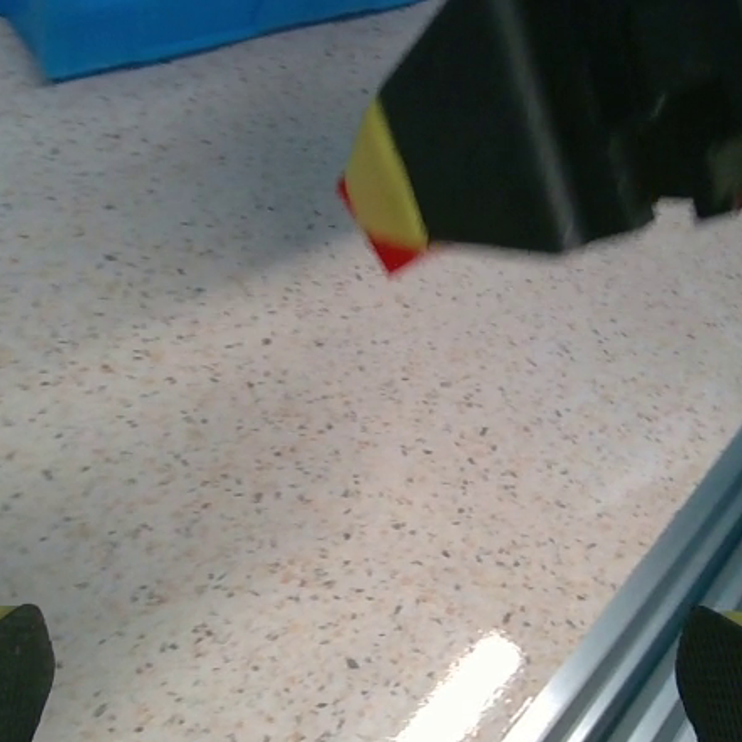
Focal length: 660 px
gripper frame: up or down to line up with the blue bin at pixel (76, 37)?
The gripper should go up.
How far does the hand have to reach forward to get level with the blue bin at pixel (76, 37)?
Estimated 234 mm.
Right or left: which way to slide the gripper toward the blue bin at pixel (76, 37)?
Left, judging by the image.
